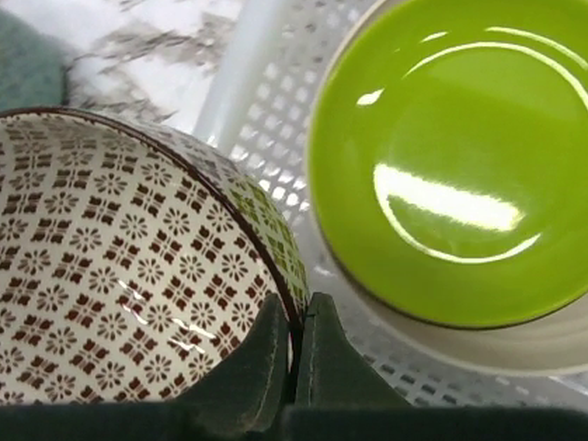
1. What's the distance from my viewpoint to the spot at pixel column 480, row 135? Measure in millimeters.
240 mm.
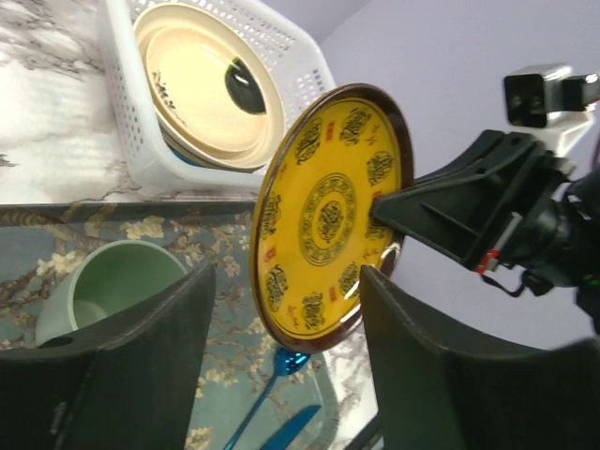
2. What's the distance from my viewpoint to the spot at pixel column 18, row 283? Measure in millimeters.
262 mm.
